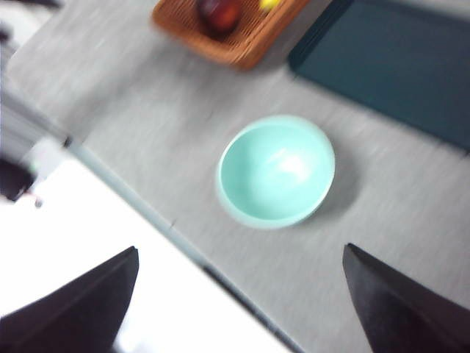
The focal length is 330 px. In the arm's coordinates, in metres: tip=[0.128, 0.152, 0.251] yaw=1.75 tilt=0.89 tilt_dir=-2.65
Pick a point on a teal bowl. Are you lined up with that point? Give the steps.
Teal bowl: pixel (277, 170)
Spot straight below the gripper: (325, 308)
Offset right in the image ≈ -0.040 m
Offset up in the image ≈ 0.151 m
Image right, in the arm's axes = (cos(yaw), sin(yaw)) = (cos(1.75), sin(1.75)) = (-0.178, 0.984)
Image up, in the arm's axes = (-sin(yaw), cos(yaw)) = (-0.984, -0.178)
Move = offset right · image right + offset up · image up = -0.040 · (-0.178, 0.984) + 0.151 · (-0.984, -0.178) = (-0.141, -0.066) m
Target = tip + move = (0.128, 0.152) + (-0.141, -0.066) = (-0.013, 0.086) m
Distance to move = √((-0.141)² + (-0.066)²) = 0.156 m
Lined up (within 0.02 m)? 0.156 ≥ 0.02, so no
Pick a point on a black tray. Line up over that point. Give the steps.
Black tray: pixel (397, 66)
Spot straight below the gripper: (325, 308)
Offset right in the image ≈ 0.111 m
Offset up in the image ≈ 0.260 m
Image right, in the arm's axes = (cos(yaw), sin(yaw)) = (cos(1.75), sin(1.75)) = (-0.178, 0.984)
Image up, in the arm's axes = (-sin(yaw), cos(yaw)) = (-0.984, -0.178)
Move = offset right · image right + offset up · image up = 0.111 · (-0.178, 0.984) + 0.260 · (-0.984, -0.178) = (-0.276, 0.063) m
Target = tip + move = (0.128, 0.152) + (-0.276, 0.063) = (-0.148, 0.215) m
Distance to move = √((-0.276)² + 0.063²) = 0.283 m
Lined up before moving (within 0.02 m)? 0.283 ≥ 0.02, so no
